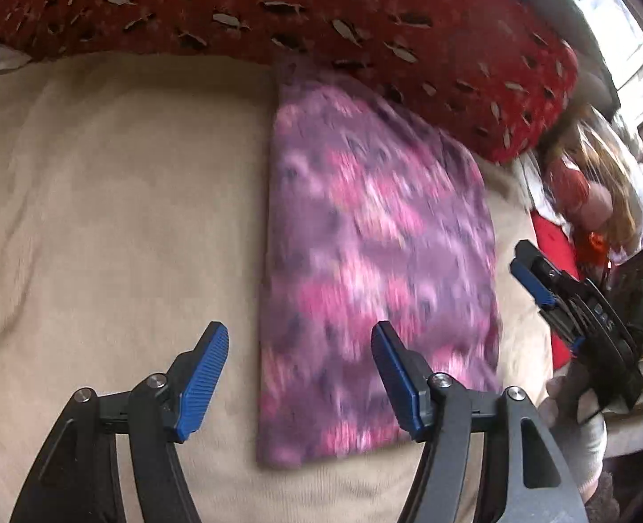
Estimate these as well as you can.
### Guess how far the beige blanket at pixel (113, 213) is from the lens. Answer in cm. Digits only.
13.8

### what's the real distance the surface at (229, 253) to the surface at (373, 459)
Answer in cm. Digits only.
16.7

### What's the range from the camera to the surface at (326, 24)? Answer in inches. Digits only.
9.2

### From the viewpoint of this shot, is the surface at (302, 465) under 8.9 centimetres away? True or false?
false

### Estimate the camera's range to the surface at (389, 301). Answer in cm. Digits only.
14.5

